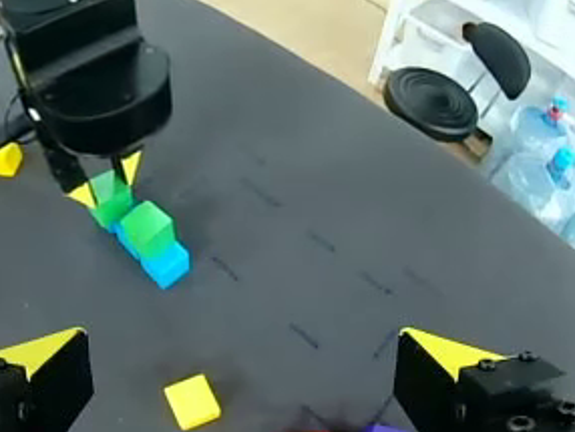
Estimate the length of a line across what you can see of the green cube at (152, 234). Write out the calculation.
Physical size: about 3.9 cm
Edges: (133, 209), (163, 249)
Apparent size = sqrt((163 - 133)^2 + (249 - 209)^2) = 50 px
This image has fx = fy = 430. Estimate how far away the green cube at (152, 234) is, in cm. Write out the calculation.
Depth = focal length * physical size / apparent size = 430 * 3.9 / 50 = 33.5 cm
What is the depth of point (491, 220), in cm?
42.2
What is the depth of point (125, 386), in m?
0.291
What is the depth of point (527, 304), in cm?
35.9
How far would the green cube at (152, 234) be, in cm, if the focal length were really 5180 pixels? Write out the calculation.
Depth = focal length * physical size / apparent size = 5180 * 3.9 / 50 = 404.0 cm
